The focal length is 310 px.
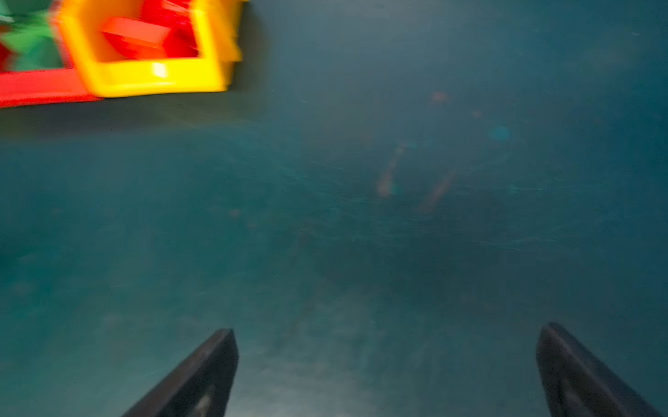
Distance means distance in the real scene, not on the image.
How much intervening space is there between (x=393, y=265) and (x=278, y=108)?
18.5cm

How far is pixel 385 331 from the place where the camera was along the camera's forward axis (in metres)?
0.24

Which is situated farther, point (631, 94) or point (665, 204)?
point (631, 94)

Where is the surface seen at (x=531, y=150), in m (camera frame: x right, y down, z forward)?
(0.184, -0.050, 0.263)

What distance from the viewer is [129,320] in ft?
0.91

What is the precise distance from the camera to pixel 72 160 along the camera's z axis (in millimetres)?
335

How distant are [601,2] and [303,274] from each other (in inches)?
16.89

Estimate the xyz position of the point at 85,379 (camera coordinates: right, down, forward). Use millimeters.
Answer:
(-179, 115, 269)

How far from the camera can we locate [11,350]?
28.5 centimetres

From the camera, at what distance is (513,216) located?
0.817ft

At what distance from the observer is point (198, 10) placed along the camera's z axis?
0.27 m

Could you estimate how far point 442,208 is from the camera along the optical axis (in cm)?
26.1

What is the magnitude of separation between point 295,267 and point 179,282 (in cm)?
9.5

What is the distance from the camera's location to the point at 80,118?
0.35 m

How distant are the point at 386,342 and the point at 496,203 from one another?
0.461ft

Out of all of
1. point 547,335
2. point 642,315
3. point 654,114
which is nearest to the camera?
point 547,335

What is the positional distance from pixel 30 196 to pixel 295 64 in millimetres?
273

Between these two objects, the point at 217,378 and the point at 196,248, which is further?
the point at 196,248

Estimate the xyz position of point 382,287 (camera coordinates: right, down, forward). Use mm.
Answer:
(41, 58, 251)

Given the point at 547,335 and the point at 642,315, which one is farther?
the point at 642,315

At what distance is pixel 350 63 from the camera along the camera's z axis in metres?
0.32

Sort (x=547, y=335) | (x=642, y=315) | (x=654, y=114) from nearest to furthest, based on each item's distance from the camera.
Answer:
(x=547, y=335) → (x=642, y=315) → (x=654, y=114)

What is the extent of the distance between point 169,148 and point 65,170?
0.10 metres
